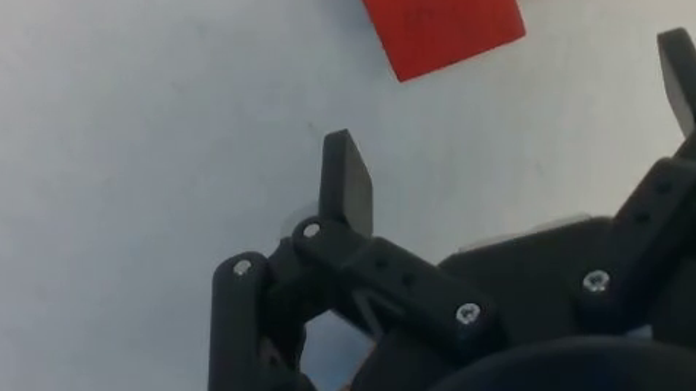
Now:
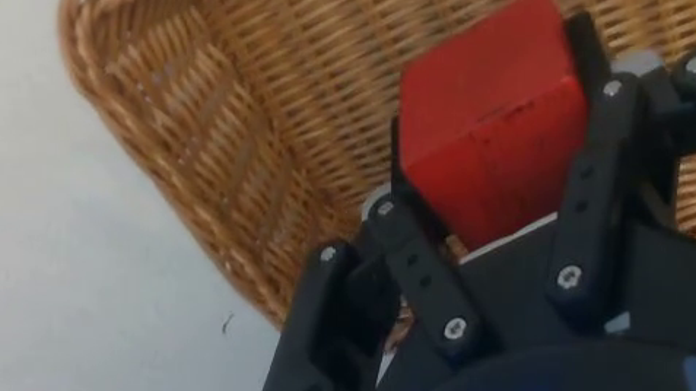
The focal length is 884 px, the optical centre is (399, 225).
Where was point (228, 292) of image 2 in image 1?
out of view
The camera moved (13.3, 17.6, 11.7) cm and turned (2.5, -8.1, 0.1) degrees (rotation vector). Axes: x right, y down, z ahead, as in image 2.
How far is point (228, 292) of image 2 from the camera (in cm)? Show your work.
In image 1: out of view, so can't triangulate
Estimated depth ≈ 44.6 cm
